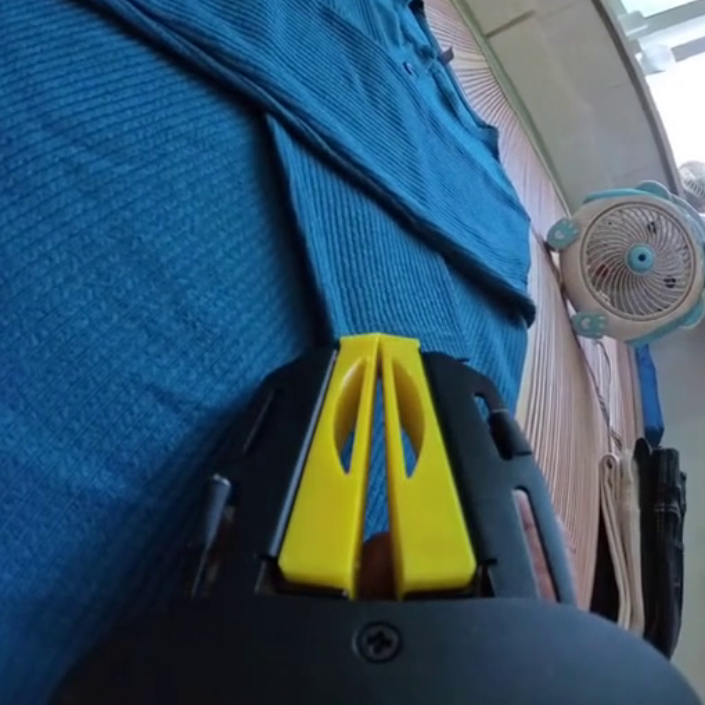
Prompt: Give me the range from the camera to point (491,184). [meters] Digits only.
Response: 0.676

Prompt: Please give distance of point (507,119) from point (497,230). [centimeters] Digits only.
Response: 109.2

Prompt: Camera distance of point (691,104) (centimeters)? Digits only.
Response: 181.6

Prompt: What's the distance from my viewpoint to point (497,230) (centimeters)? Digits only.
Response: 63.0

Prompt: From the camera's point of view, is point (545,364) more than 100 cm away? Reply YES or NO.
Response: NO

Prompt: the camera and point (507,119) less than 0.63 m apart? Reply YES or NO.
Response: NO

